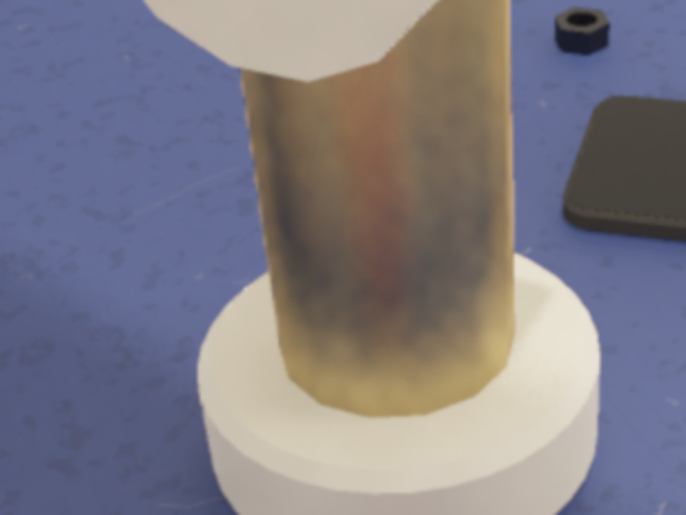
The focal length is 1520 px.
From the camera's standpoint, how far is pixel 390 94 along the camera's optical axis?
0.322 metres

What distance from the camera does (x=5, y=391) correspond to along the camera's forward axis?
451 millimetres

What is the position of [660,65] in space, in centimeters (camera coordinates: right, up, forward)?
(12.0, 7.3, 57.5)

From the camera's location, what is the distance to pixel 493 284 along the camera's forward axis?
0.367m

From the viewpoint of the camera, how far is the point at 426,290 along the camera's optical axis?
353 millimetres

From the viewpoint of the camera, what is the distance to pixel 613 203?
489mm

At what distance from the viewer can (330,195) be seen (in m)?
0.339

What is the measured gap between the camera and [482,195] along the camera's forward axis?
34.8 cm

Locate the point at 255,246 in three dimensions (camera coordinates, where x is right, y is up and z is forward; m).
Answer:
(-0.028, 0.004, 0.500)

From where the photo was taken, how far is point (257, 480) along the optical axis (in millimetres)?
377
